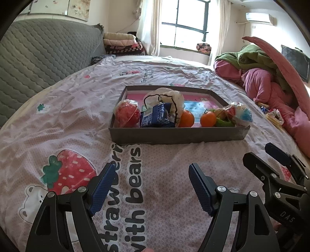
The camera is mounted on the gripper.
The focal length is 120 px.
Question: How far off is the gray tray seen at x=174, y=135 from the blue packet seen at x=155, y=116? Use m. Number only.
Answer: 0.048

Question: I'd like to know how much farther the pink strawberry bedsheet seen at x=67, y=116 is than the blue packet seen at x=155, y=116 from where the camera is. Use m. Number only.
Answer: 0.045

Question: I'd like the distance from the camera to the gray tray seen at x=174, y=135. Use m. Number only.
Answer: 0.201

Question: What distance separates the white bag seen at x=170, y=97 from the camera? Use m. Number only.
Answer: 0.230

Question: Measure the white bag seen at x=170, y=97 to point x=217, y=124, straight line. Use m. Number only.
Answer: 0.119

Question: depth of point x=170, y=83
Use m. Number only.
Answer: 0.486

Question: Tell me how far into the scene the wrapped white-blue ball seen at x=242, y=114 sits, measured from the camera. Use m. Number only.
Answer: 0.198

